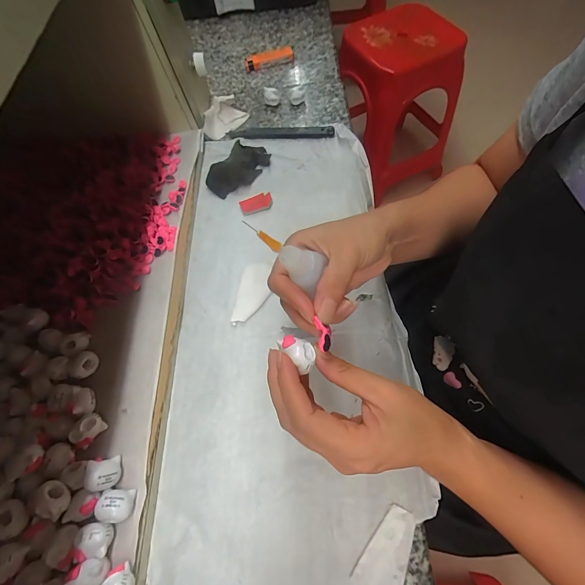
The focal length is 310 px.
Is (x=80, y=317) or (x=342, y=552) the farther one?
(x=80, y=317)

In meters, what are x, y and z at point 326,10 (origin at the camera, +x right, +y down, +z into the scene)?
(0.067, -0.557, 0.605)

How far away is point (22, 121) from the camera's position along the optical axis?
0.407 m

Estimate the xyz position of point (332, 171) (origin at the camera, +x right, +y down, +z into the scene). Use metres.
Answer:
(0.051, -0.153, 0.388)

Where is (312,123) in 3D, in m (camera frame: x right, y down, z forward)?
(0.029, -0.243, 0.440)

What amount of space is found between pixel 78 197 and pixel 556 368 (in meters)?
0.472

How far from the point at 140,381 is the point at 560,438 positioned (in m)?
0.324

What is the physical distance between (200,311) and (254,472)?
162 millimetres

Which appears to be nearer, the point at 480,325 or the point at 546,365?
the point at 546,365

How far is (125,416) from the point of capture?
275 millimetres

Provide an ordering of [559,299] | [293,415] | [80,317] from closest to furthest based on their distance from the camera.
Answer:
[293,415]
[559,299]
[80,317]

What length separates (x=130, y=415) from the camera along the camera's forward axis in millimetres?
275

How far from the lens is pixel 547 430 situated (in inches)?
7.97

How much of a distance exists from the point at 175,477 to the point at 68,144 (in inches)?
16.87

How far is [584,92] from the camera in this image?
189 mm

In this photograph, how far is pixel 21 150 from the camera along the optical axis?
0.398 metres

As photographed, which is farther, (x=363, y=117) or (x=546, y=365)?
(x=363, y=117)

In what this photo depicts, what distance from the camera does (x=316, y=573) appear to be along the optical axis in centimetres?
22.4

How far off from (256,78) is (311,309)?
1.594ft

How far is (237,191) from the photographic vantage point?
391 millimetres

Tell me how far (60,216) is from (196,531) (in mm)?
348

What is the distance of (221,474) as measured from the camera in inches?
10.22

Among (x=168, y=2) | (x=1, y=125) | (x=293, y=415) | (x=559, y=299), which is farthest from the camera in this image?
(x=1, y=125)
